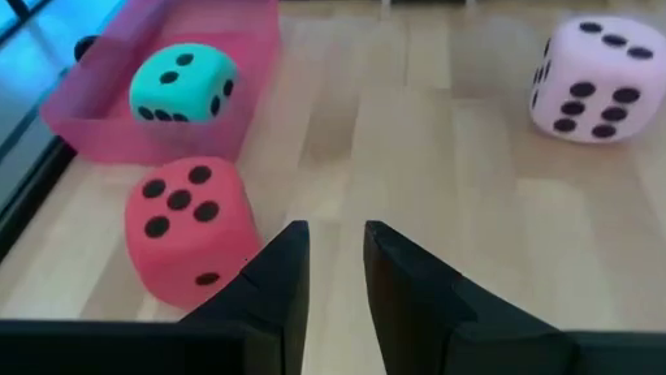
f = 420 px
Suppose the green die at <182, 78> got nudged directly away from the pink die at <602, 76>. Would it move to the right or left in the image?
left
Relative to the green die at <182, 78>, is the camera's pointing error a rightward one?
yes
